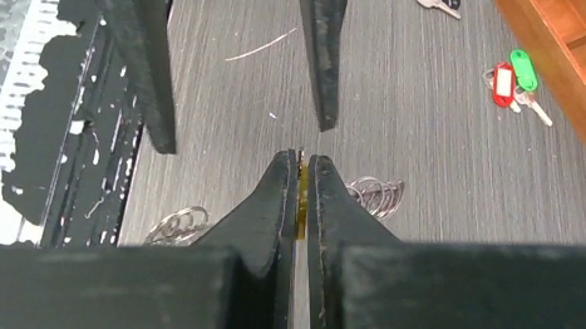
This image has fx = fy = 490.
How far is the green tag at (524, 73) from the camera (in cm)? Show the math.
Real size ≈ 4.9 cm
Edge pixels: (516, 49), (530, 91)
Size in pixels = √((530 − 516)² + (91 − 49)²) = 44 px
Distance from the camera = focal length × real size ÷ size in pixels = 490 × 4.9 ÷ 44 = 54.6 cm
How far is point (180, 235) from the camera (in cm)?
42.3
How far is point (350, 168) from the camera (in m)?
0.463
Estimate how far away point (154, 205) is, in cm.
42.9
